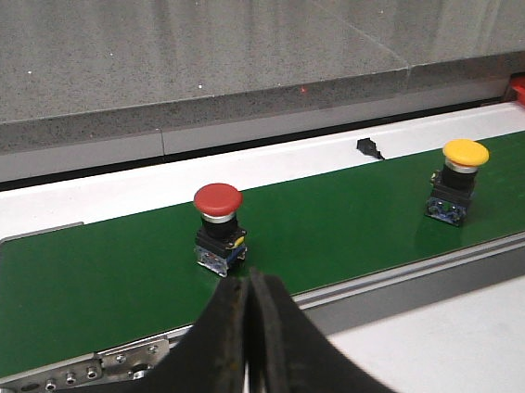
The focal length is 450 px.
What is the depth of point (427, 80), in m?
0.69
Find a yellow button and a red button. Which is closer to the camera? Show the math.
Yellow button: at (464, 152), depth ≈ 40.1 cm
Red button: at (217, 199), depth ≈ 36.1 cm
Compare the depths: 36.1 < 40.1
Closer to the camera: red button
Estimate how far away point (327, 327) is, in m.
0.42
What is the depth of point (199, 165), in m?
0.65
